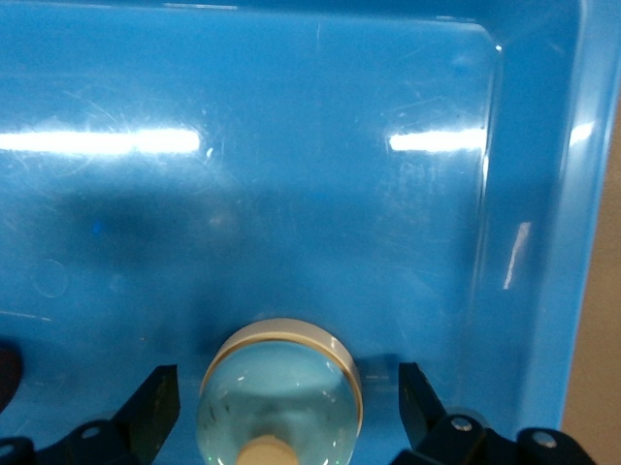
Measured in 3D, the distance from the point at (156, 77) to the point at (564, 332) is 17 cm.
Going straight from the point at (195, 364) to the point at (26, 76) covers 13 cm.
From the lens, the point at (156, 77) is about 14 cm away.
